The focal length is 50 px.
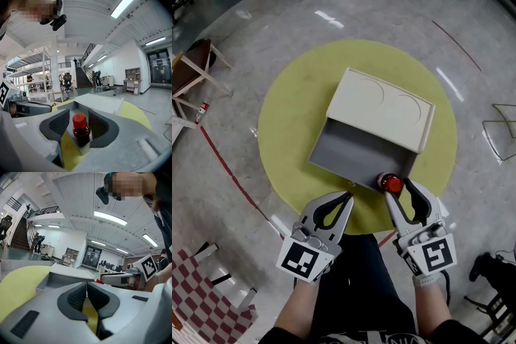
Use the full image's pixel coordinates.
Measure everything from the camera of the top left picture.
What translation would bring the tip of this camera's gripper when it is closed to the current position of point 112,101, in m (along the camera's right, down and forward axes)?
(0.143, 0.021, 0.116)

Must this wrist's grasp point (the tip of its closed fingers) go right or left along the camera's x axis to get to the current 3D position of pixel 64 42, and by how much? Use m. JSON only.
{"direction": "left", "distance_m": 0.835}

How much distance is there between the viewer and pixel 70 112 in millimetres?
276

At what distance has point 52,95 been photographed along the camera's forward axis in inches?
50.32

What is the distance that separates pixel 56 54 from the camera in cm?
153.7

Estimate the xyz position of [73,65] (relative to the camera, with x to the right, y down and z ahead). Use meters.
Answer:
(-0.907, -1.602, 3.594)

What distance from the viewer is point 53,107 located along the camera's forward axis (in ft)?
1.12

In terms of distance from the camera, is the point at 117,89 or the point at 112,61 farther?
the point at 112,61

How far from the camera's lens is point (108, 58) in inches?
147.20

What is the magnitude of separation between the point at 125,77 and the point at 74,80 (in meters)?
3.45

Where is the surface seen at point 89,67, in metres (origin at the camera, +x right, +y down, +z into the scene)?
(0.458, -2.047, 5.511)

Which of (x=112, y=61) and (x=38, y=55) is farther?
(x=112, y=61)

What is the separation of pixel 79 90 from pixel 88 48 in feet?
13.82

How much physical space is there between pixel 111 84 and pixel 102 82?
88.0 cm

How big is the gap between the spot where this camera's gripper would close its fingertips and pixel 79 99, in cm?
20.0

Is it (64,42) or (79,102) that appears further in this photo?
(64,42)

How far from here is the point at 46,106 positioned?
120 millimetres

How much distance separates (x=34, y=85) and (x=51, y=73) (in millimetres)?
2871

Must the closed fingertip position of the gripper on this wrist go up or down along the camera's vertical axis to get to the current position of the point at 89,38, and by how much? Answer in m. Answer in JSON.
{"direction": "up", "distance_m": 2.186}

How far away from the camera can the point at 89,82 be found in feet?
14.57

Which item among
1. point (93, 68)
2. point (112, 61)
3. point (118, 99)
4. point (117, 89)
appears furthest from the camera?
point (93, 68)

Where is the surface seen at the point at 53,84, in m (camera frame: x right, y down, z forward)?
(-1.152, -0.062, 1.568)

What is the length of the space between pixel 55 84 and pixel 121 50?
4.08 meters

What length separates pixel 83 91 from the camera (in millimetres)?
2814

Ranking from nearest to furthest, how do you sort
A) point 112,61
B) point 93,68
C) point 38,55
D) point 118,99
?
point 118,99 → point 38,55 → point 112,61 → point 93,68

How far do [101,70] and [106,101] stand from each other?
511.3cm

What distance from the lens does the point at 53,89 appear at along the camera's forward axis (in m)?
1.59
